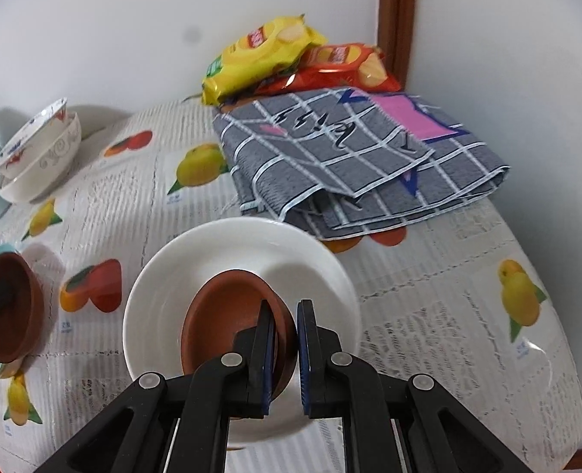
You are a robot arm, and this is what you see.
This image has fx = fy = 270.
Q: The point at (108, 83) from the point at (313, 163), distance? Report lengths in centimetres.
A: ~42.3cm
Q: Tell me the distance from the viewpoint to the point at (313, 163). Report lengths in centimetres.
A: ~20.8cm
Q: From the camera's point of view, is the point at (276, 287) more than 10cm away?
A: Yes
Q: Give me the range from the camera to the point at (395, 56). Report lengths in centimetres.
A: ~41.9cm
